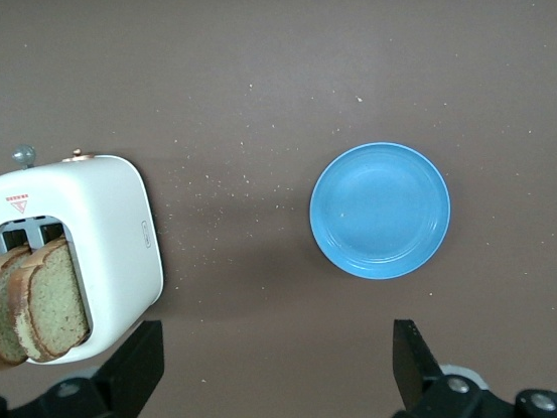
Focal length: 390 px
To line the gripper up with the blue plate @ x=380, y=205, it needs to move 0.119 m right.
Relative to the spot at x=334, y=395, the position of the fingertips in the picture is higher.
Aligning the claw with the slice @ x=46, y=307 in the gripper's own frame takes 0.239 m left and 0.079 m down.
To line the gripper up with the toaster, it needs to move 0.225 m left.
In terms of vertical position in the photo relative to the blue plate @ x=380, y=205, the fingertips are further down.
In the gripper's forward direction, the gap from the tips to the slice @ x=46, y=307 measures 0.203 m.
